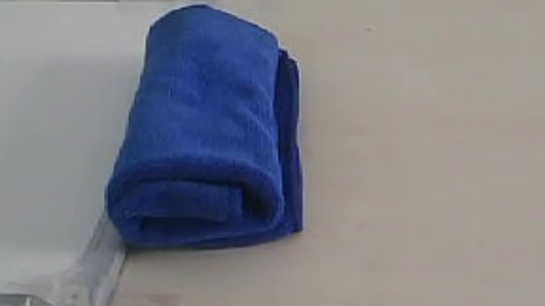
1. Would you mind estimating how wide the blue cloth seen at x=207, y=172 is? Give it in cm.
7.9 centimetres
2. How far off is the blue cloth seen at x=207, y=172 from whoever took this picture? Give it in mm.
375 millimetres
